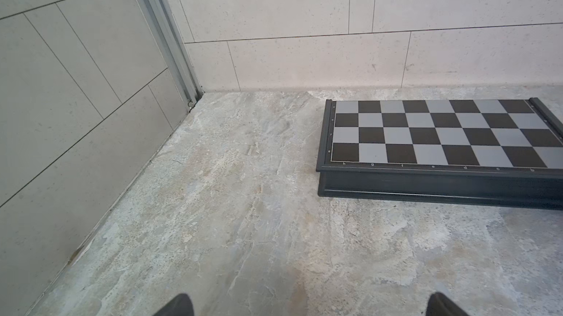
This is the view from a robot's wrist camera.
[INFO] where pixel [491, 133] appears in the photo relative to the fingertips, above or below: above
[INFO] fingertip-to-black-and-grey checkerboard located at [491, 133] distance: 9.8 inches
